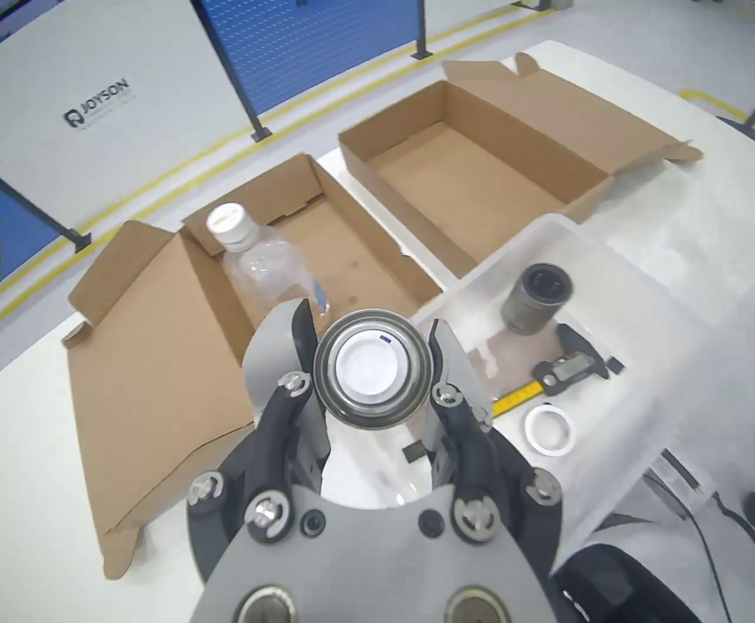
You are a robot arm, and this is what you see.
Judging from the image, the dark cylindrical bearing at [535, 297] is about 8.6 cm long.
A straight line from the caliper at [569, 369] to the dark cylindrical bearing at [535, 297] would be 8.9 cm long.
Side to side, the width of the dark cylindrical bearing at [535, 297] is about 5.1 cm.
